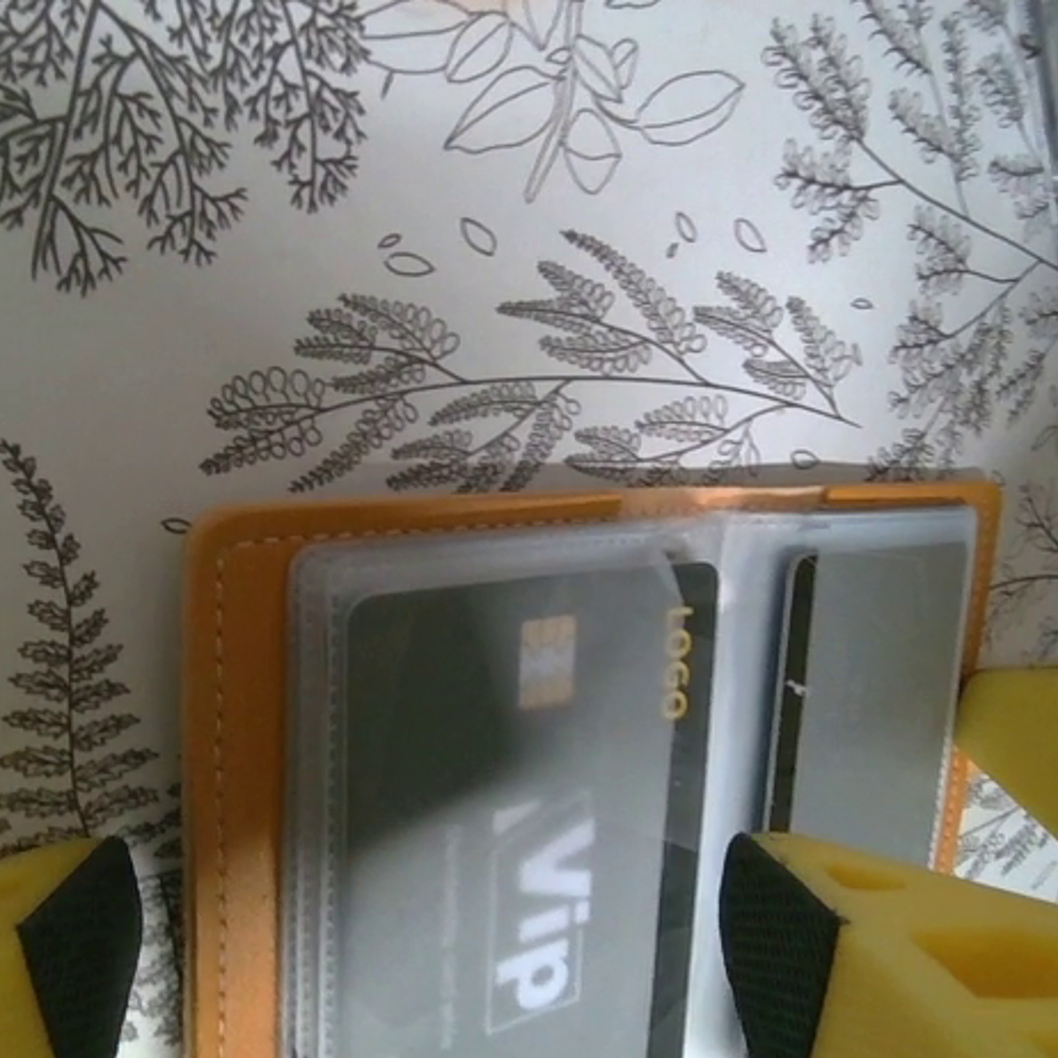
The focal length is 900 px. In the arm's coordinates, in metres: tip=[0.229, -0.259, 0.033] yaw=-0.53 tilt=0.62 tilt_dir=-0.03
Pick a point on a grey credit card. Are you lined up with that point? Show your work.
Grey credit card: at (862, 688)
Where the gripper would land if lowered vertically: (396, 851)
Offset right in the image ~ 0.087 m
Offset up in the image ~ 0.001 m
Image right, in the arm's axes = (cos(yaw), sin(yaw)) = (cos(-0.53), sin(-0.53)) = (0.863, -0.506)
Image up, in the arm's axes = (-sin(yaw), cos(yaw)) = (0.506, 0.863)
Move = offset right * image right + offset up * image up = 0.087 * (0.863, -0.506) + 0.001 * (0.506, 0.863) = (0.076, -0.043) m
Target = tip + move = (0.229, -0.259) + (0.076, -0.043) = (0.305, -0.302) m
Length of the move = sqrt(0.076**2 + (-0.043)**2) = 0.087 m
Lined up (within 0.02 m)? 0.087 >= 0.02, so no
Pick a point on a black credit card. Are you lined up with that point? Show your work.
Black credit card: at (564, 846)
Where the gripper would land if lowered vertically: (396, 851)
Offset right in the image ~ 0.023 m
Offset up in the image ~ -0.005 m
Image right, in the arm's axes = (cos(yaw), sin(yaw)) = (cos(-0.53), sin(-0.53)) = (0.863, -0.506)
Image up, in the arm's axes = (-sin(yaw), cos(yaw)) = (0.506, 0.863)
Move = offset right * image right + offset up * image up = 0.023 * (0.863, -0.506) + (-0.005) * (0.506, 0.863) = (0.017, -0.016) m
Target = tip + move = (0.229, -0.259) + (0.017, -0.016) = (0.246, -0.275) m
Length of the move = sqrt(0.017**2 + (-0.016)**2) = 0.023 m
Lined up (within 0.02 m)? 0.023 >= 0.02, so no
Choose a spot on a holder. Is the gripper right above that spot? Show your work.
Holder: at (232, 756)
Where the gripper would land if lowered vertically: (396, 851)
Offset right in the image ~ -0.017 m
Offset up in the image ~ 0.013 m
Image right, in the arm's axes = (cos(yaw), sin(yaw)) = (cos(-0.53), sin(-0.53)) = (0.863, -0.506)
Image up, in the arm's axes = (-sin(yaw), cos(yaw)) = (0.506, 0.863)
Move = offset right * image right + offset up * image up = -0.017 * (0.863, -0.506) + 0.013 * (0.506, 0.863) = (-0.008, 0.020) m
Target = tip + move = (0.229, -0.259) + (-0.008, 0.020) = (0.221, -0.239) m
Length of the move = sqrt((-0.008)**2 + 0.020**2) = 0.022 m
Lined up (within 0.02 m)? 0.022 >= 0.02, so no
